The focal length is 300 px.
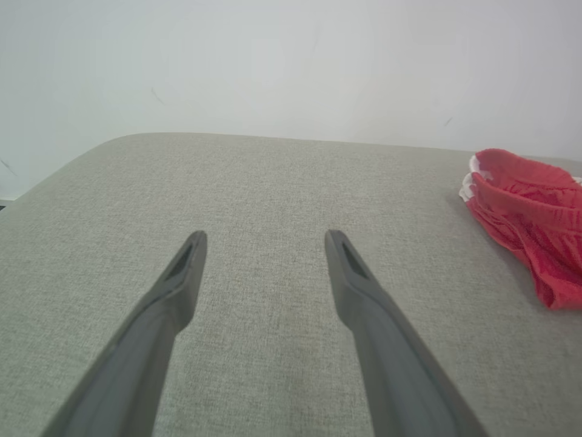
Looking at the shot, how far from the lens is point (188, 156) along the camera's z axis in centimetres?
38.7

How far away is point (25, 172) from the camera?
71.1cm

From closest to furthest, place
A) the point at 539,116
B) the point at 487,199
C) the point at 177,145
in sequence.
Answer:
the point at 487,199, the point at 177,145, the point at 539,116

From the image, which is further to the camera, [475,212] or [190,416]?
[475,212]

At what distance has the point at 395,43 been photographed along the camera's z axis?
0.55 meters

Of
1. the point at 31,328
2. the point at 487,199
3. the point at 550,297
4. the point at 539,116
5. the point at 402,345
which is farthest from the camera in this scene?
the point at 539,116

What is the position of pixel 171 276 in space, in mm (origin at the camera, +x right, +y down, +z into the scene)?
(-35, 17, 83)

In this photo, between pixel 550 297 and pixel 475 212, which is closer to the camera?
pixel 550 297

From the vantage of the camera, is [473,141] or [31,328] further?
[473,141]

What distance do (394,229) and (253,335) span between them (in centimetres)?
15.6

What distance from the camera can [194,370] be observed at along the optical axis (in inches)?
6.58

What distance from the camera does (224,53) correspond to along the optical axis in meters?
0.56

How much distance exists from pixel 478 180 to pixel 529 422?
0.607 feet

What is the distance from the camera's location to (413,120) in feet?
2.03

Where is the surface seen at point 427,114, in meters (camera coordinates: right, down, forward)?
(0.268, -0.206, 0.612)

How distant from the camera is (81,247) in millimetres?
237

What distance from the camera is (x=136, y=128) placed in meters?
0.64

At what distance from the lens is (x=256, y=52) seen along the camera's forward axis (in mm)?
563

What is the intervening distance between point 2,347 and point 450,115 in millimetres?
731

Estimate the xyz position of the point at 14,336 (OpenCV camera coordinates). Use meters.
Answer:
(-0.184, 0.079, 0.169)

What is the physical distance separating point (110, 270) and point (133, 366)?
0.20 meters

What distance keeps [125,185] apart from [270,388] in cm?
27.5

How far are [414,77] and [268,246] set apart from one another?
507mm
